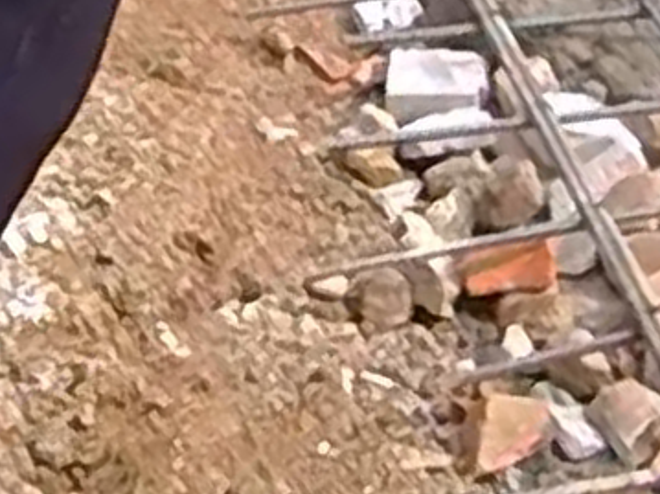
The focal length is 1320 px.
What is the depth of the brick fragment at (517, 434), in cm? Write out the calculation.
Edge pixels: (495, 392), (495, 475)
True span ≈ 6.4 cm
Apparent span = 475 - 392 = 83 px
Distance = focal length × true span / apparent span = 1320 × 6.4 / 83 = 101.8 cm
